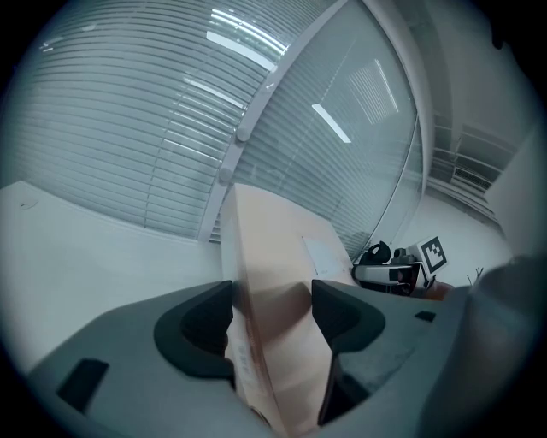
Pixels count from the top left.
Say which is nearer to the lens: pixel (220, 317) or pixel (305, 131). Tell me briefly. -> Pixel (220, 317), by the look of it.
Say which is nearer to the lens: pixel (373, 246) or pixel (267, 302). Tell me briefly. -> Pixel (267, 302), by the look of it.
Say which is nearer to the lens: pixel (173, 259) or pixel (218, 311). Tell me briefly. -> Pixel (218, 311), by the look of it.
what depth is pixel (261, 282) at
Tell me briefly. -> Close to 3.2 in.
